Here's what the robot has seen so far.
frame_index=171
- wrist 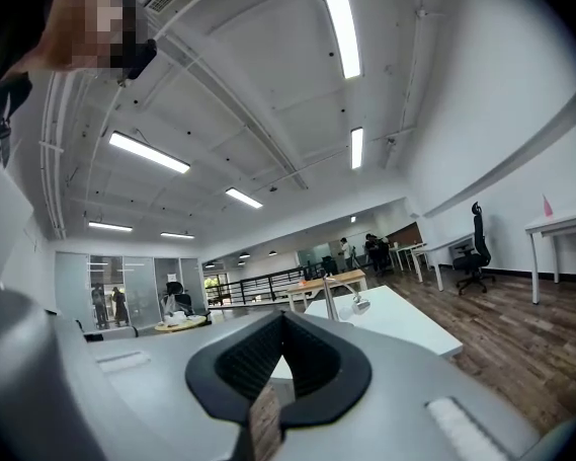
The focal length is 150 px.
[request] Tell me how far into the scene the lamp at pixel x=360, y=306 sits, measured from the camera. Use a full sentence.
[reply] The camera sees the lamp at pixel x=360, y=306 at a depth of 51 centimeters.
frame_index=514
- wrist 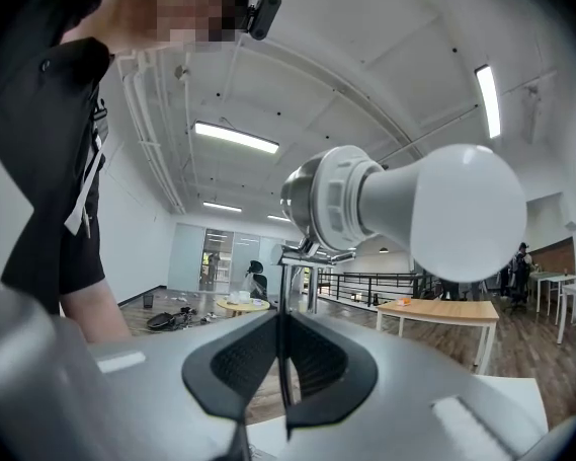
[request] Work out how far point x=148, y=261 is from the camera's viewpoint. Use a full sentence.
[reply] Along the camera's viewing axis, point x=148, y=261 is 324 centimeters out.
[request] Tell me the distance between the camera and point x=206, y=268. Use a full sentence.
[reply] The estimated depth of point x=206, y=268 from the camera is 477 centimeters.
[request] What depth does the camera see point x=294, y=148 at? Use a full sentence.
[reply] The z-distance from the camera to point x=294, y=148 is 306 centimeters.
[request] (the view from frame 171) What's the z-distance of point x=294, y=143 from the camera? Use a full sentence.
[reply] Point x=294, y=143 has a depth from the camera of 286 centimeters.
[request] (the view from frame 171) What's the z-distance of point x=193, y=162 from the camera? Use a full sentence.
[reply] In camera coordinates, point x=193, y=162 has a depth of 280 centimeters.
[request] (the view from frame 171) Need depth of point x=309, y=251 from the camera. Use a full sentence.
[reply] Point x=309, y=251 is at a depth of 553 centimeters.
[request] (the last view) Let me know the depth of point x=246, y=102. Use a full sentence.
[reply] In camera coordinates, point x=246, y=102 has a depth of 201 centimeters.
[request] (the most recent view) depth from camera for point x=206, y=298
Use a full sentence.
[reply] The range from the camera to point x=206, y=298 is 374 centimeters.
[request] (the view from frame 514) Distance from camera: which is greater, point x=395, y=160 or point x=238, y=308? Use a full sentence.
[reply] Between point x=395, y=160 and point x=238, y=308, the one lying at greater depth is point x=395, y=160.
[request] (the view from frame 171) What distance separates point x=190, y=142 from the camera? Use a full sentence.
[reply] The estimated depth of point x=190, y=142 from the camera is 230 centimeters.
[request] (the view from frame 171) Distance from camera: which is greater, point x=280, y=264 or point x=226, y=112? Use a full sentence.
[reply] Comparing point x=280, y=264 with point x=226, y=112, the object at greater depth is point x=280, y=264.
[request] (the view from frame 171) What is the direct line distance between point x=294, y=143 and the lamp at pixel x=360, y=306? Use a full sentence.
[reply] Measured in 3D, the distance from point x=294, y=143 to the lamp at pixel x=360, y=306 is 312 centimeters.
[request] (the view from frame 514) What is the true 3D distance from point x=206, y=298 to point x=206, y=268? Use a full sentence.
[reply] From point x=206, y=298 to point x=206, y=268 it is 132 centimeters.
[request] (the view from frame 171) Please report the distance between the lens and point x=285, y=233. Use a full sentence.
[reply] Judging by eye, point x=285, y=233 is 463 centimeters from the camera.
